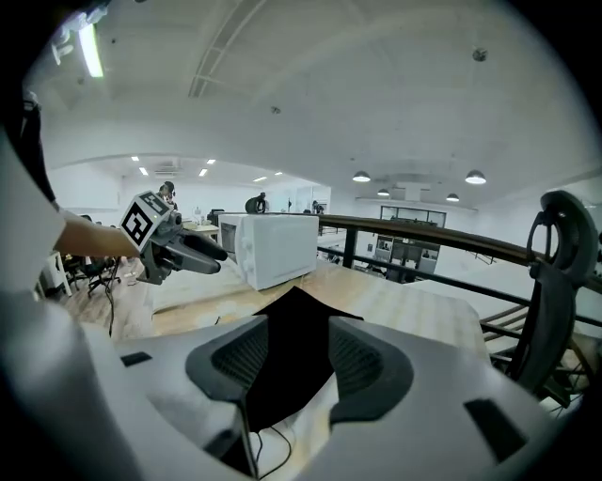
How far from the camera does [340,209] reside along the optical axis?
19.933 feet

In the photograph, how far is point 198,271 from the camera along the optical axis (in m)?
0.214

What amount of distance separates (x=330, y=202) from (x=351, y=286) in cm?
553.5

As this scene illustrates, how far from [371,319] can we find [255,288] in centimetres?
36.7

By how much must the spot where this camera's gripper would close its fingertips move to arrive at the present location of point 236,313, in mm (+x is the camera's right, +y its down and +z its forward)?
(-169, 131, 244)

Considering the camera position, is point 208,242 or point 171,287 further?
point 171,287

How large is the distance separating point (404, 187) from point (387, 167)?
47.80 inches

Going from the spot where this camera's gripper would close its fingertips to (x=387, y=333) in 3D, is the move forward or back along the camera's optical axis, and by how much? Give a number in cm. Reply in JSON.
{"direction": "back", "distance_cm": 4.5}

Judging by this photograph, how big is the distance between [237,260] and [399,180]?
6.310m

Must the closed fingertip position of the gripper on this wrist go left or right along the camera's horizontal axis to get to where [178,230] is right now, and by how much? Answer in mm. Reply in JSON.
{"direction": "left", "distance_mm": 228}

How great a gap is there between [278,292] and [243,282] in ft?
0.508

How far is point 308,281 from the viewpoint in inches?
21.95

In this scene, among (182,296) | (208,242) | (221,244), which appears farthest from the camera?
(221,244)

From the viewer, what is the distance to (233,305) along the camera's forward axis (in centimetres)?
38.0

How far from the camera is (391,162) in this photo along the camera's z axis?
12.256 feet

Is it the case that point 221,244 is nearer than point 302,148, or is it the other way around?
point 221,244

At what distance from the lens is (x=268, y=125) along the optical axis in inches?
92.33

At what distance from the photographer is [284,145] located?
296.4 centimetres

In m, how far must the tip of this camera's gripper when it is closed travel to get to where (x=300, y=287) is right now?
0.418

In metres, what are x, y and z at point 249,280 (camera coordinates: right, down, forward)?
(-0.176, 0.117, 0.466)

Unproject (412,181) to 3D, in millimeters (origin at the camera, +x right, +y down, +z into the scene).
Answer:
(4178, -2425, 4249)

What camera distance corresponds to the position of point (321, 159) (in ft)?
12.538

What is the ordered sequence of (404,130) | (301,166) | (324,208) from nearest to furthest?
(404,130)
(301,166)
(324,208)

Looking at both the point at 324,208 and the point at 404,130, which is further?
the point at 324,208

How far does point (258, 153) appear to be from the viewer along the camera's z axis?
2946 millimetres

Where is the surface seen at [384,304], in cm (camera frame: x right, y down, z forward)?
(27.4, 19.3, 41.0)

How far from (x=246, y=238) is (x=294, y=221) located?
0.175 m
